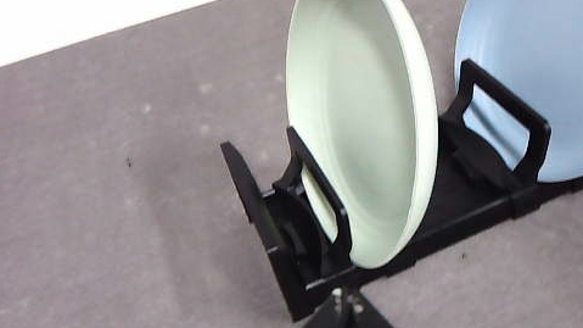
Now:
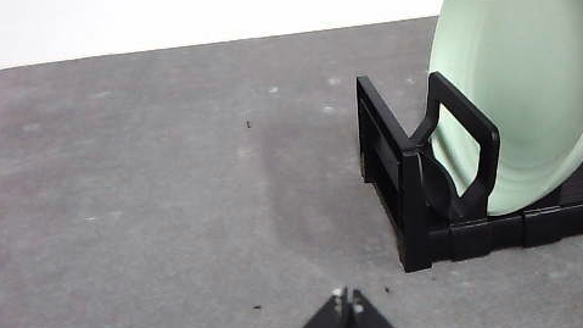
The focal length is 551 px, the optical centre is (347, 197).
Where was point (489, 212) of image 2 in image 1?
[353, 262]
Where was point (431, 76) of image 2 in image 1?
[288, 130]
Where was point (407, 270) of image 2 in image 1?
[294, 319]
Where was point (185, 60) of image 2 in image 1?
[47, 76]
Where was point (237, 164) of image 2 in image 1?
[128, 218]
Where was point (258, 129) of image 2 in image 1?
[140, 168]
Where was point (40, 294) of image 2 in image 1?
out of view
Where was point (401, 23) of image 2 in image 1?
out of view
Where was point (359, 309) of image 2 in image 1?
on the gripper
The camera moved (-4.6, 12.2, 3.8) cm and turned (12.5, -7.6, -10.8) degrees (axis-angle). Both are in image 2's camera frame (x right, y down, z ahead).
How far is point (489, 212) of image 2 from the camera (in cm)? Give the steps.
In image 1: (353, 262)
Lens distortion: small
Without the rotation = (353, 262) rotated by (-12.5, 7.6, 10.8) degrees = (404, 397)
Disparity in y = 397 - 212 = 185 px
Pixels from centre = 397 - 197 = 200 px
Depth = (focal length × move down - pixels from centre × move ahead) / disparity = (551 × 12.2 - 200 × 3.8) / 185 = (6722.2 - 760) / 185 = 5962.2 / 185 = 32.2 cm
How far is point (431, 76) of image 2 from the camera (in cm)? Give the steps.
In image 1: (288, 130)
Lens distortion: small
Without the rotation = (288, 130) rotated by (-12.5, 7.6, 10.8) degrees = (363, 247)
Disparity in y = 247 - 76 = 171 px
Pixels from centre = 247 - 197 = 50 px
Depth = (focal length × move down - pixels from centre × move ahead) / disparity = (551 × 12.2 - 50 × 3.8) / 171 = (6722.2 - 190) / 171 = 6532.2 / 171 = 38.2 cm
